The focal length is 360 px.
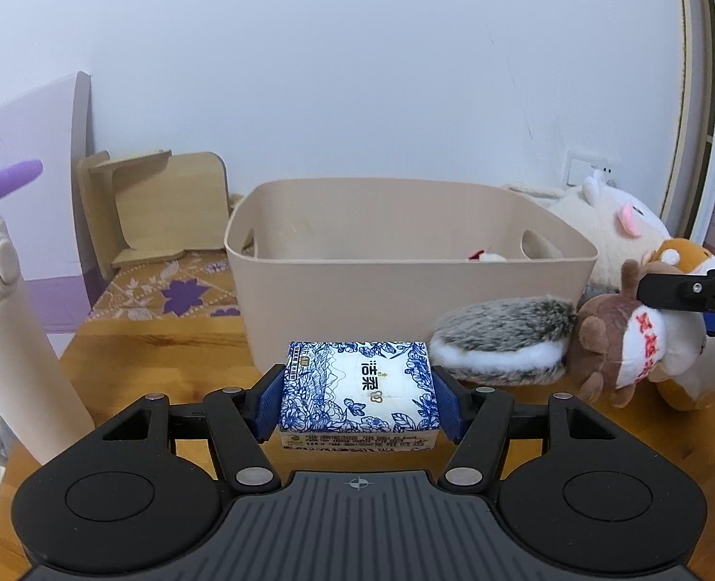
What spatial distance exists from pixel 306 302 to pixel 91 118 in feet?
1.582

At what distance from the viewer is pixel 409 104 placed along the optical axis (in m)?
0.463

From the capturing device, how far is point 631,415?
0.238 meters

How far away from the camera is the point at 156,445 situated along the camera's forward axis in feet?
0.214

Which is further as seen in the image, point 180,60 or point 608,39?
point 608,39

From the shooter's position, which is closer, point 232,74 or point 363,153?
point 232,74

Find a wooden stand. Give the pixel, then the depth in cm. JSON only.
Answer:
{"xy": [156, 205], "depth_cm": 42.4}

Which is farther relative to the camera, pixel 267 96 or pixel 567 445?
pixel 267 96

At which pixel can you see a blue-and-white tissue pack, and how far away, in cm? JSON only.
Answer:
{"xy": [361, 391], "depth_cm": 12.3}

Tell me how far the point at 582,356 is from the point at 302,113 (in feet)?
1.474

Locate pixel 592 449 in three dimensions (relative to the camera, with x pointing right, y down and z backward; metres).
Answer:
(0.052, 0.035, -0.060)

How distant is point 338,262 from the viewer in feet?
0.659

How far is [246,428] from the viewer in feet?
0.258

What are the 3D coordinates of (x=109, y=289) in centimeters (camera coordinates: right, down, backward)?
(-32.4, -0.1, -38.2)

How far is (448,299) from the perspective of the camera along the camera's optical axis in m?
0.223

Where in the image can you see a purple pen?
(9,179)

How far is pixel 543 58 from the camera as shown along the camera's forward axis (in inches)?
17.25

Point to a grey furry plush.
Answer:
[504, 343]

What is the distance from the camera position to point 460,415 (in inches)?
3.93

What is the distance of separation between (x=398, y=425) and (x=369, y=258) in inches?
12.63

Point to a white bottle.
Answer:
(14, 334)

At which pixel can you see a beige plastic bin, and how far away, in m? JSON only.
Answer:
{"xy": [408, 262], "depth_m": 0.204}

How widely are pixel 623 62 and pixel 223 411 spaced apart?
0.824 m
